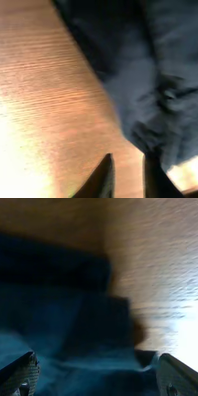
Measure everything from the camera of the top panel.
Q1. What's the 3D distance pixel (126,111) to pixel (64,29), in cm?
A1. 8.4 cm

Q2. Determine whether pixel (26,134) or pixel (64,29) is closer to the camera.
A2. pixel (64,29)

Q3. Please determine whether pixel (36,35) is closer to the camera than pixel (0,139). Return a boolean.
A3. true

Q4. In three-dimensional space, how far apart are pixel (186,25) and pixel (36,35), in cm?
A4. 10.5 cm

